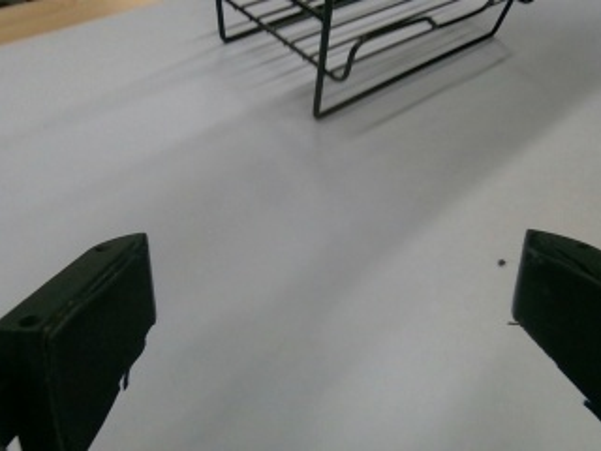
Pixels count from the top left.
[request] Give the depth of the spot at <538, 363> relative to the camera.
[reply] 0.173 metres
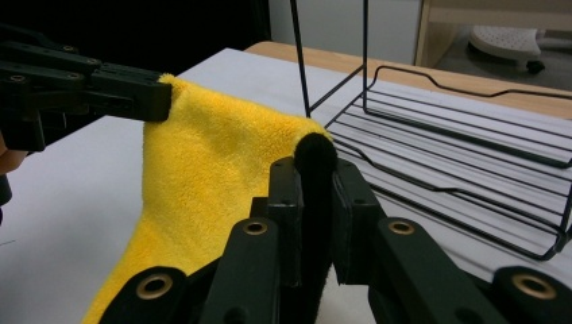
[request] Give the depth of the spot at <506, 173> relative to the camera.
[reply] 0.262 metres
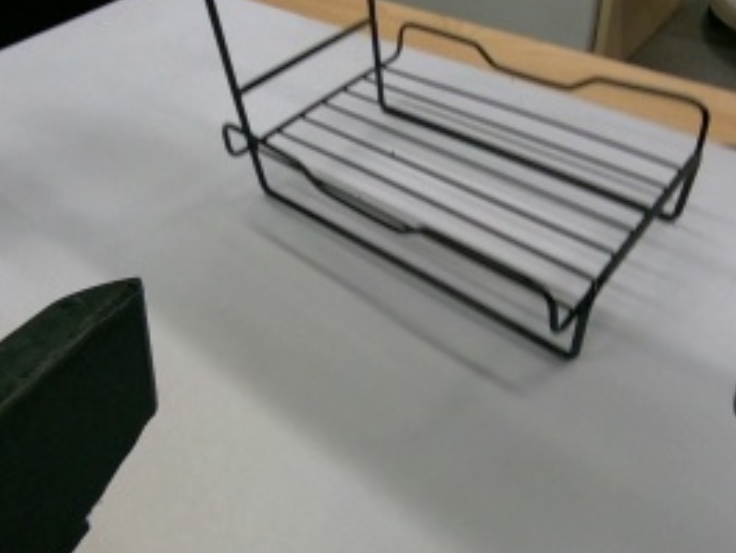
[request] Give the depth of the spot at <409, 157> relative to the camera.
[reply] 0.361 metres
